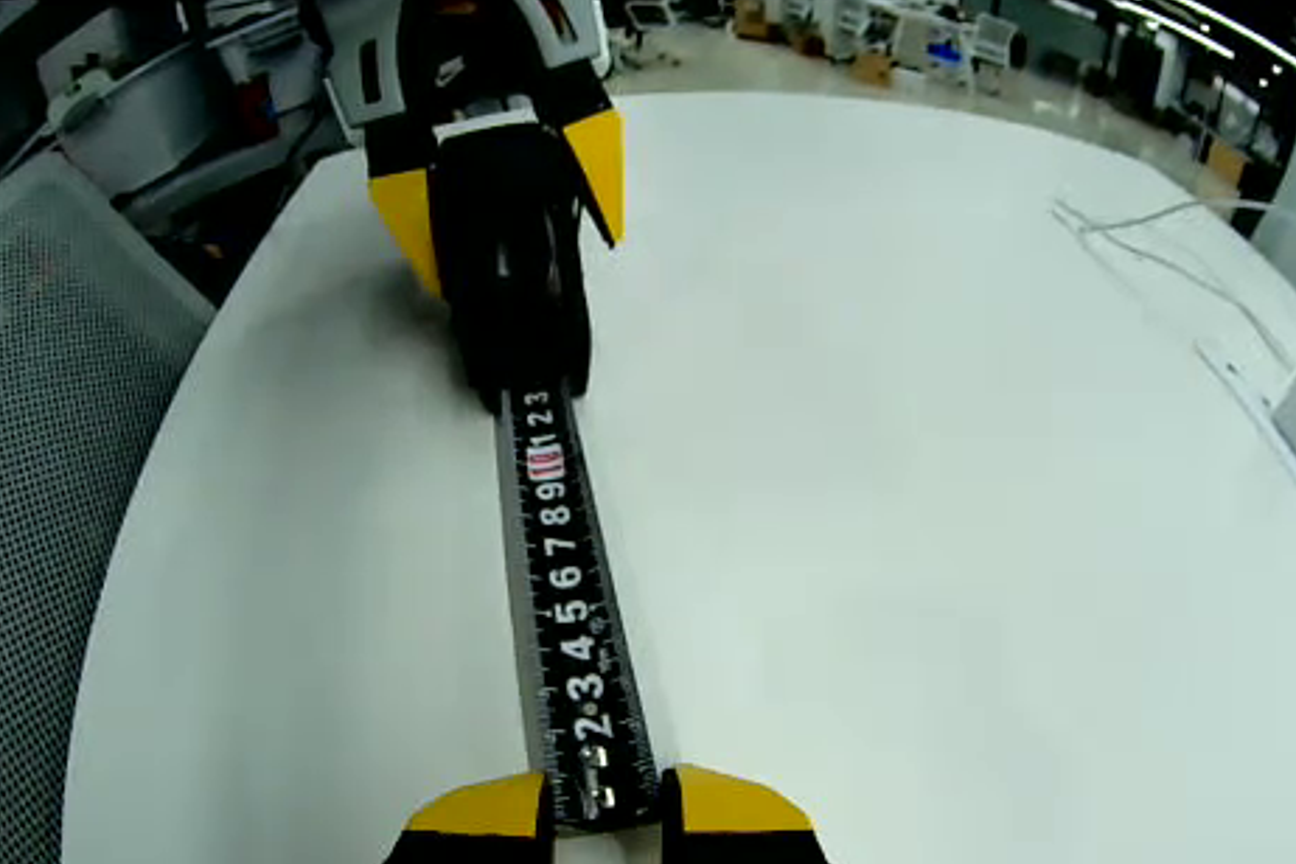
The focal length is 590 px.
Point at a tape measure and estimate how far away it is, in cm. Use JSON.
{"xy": [598, 767], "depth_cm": 11.4}
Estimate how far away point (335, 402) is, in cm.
21.6
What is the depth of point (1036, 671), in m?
0.13
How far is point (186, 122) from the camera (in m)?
0.85
